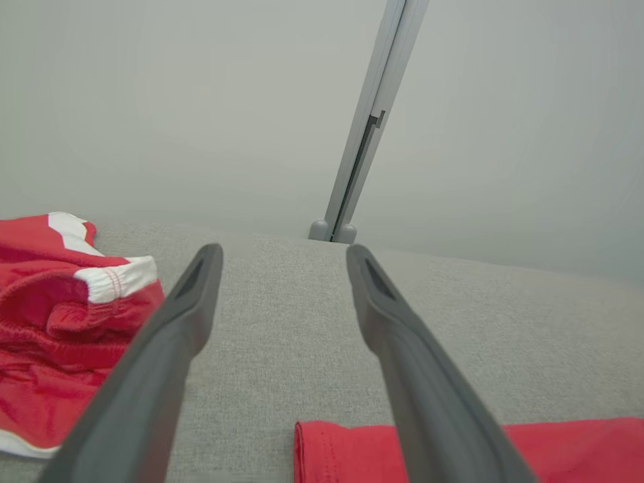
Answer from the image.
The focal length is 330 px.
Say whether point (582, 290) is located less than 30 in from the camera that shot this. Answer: Yes
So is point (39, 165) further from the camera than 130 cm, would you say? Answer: No
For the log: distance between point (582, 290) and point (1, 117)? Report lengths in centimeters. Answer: 107.1 cm
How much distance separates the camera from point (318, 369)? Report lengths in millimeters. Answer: 273 mm
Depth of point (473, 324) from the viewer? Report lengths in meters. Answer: 0.374 m
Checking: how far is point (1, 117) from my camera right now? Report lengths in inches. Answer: 22.3 in
